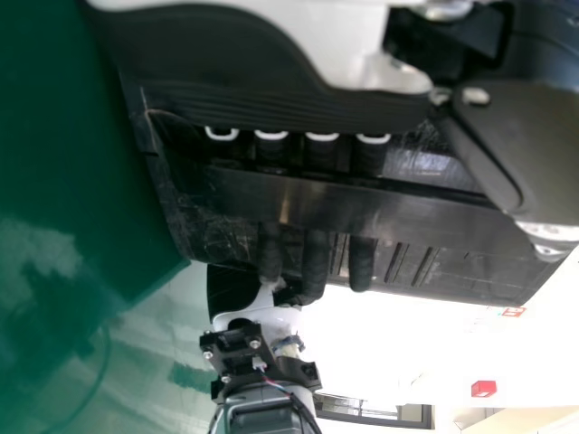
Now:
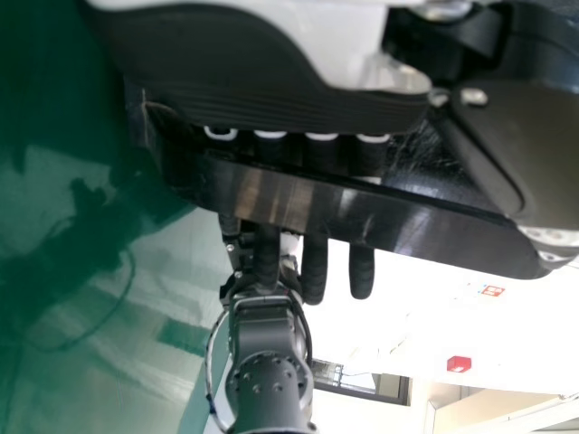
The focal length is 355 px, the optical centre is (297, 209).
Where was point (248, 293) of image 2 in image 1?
[243, 393]
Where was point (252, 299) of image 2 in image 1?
[249, 401]
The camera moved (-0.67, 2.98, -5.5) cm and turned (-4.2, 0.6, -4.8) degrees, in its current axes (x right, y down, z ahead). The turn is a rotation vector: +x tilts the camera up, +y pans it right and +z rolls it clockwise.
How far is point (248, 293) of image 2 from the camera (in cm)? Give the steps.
In image 1: (243, 393)
Lens distortion: too large to triangulate
Depth ~ 25.2 cm
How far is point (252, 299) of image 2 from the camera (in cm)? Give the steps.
In image 1: (249, 401)
Lens distortion: too large to triangulate
Depth ~ 24.8 cm
